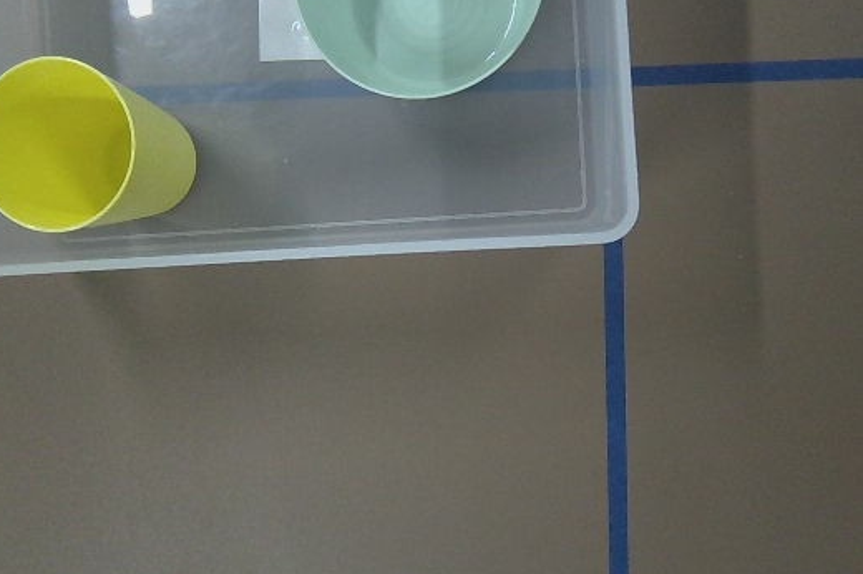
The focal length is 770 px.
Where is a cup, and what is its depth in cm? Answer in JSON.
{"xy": [73, 153], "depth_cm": 39.6}
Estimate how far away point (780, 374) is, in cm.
39.5
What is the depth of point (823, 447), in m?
0.394
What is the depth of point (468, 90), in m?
0.404
